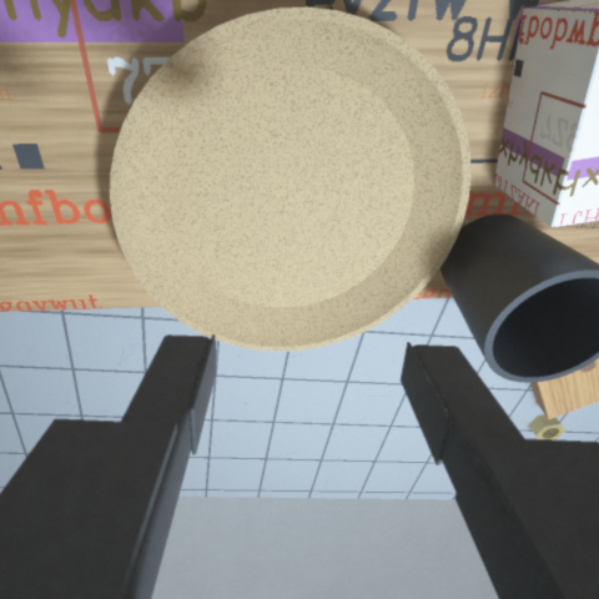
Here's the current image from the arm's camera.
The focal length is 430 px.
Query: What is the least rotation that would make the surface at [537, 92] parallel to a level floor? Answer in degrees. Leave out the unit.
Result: 90
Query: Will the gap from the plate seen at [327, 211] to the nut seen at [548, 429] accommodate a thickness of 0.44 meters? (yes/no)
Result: no
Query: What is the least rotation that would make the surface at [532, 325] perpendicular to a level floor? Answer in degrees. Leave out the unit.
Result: 6
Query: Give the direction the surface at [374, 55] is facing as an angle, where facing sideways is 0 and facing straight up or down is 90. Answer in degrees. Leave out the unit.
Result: 48
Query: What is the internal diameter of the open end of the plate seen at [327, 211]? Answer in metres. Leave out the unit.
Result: 0.20
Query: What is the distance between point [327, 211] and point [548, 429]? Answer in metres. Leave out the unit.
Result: 0.35
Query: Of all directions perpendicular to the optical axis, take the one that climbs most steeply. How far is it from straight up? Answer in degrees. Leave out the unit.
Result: 54
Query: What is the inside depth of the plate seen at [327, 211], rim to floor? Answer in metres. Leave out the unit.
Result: 0.02
